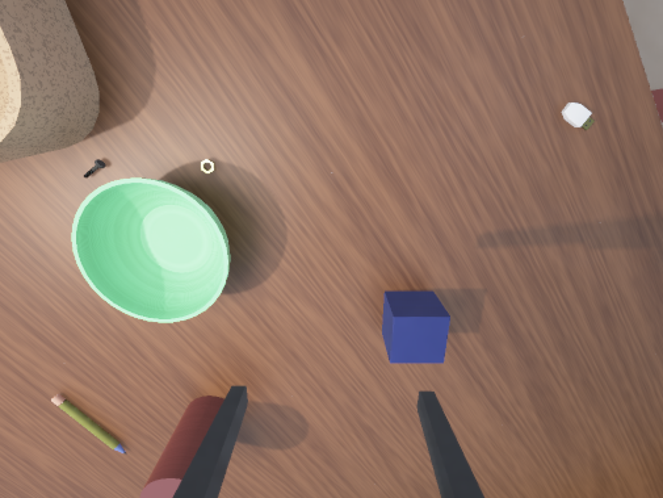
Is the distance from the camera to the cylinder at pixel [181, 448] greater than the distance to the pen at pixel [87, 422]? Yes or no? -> No
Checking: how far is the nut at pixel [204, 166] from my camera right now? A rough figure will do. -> Roughly 24 centimetres
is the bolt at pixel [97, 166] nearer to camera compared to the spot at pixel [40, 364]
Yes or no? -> Yes
